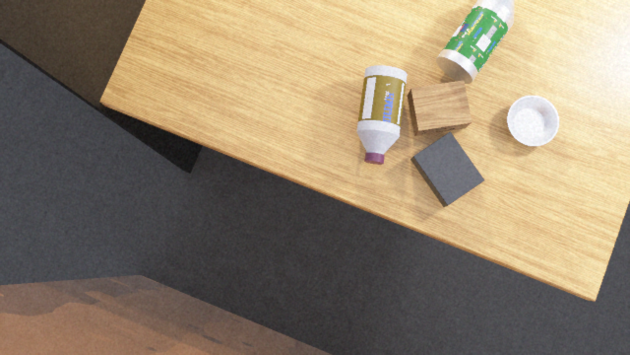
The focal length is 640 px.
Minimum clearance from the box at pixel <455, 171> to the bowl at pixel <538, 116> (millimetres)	80 millimetres
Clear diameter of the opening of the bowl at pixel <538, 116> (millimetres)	77 millimetres
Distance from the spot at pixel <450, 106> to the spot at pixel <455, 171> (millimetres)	101 millimetres
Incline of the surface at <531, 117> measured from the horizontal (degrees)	0°
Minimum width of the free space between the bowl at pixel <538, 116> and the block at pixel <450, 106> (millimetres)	61 millimetres
